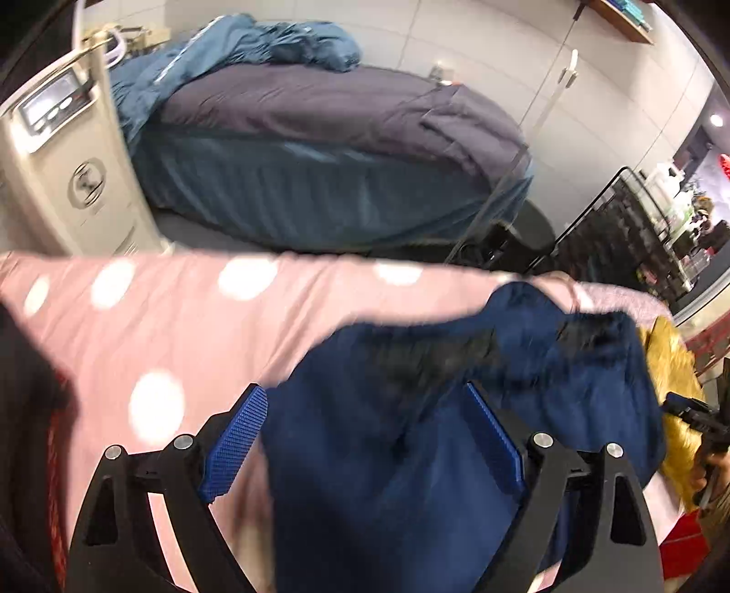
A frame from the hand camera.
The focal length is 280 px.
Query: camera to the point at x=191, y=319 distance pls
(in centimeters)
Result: The camera is separated from the point at x=191, y=319 by 26.7 centimeters.
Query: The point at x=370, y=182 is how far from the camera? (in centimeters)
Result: The camera sees the point at x=370, y=182 at a depth of 68.8 centimeters.
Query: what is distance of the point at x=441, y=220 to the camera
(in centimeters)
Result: Along the camera's viewing axis, the point at x=441, y=220 is 74.6 centimeters out.
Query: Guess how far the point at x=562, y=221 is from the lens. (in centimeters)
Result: Relative to the camera, the point at x=562, y=221 sits at a depth of 114.8 centimeters.
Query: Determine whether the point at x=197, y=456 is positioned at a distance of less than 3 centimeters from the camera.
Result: nope
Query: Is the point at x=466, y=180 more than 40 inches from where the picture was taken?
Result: nope
